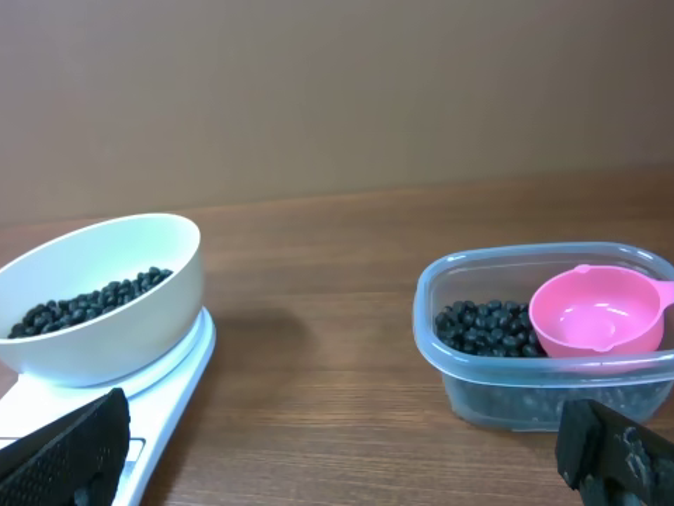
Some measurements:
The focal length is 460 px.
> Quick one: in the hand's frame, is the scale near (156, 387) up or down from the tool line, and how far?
down 0.154m
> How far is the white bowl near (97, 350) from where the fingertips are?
approximately 0.250m
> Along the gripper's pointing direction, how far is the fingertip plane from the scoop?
approximately 0.185m
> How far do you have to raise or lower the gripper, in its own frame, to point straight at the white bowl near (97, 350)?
down 0.104m
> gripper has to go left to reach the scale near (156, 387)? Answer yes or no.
yes
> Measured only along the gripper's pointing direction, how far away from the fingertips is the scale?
approximately 0.185m
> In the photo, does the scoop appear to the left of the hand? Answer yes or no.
no
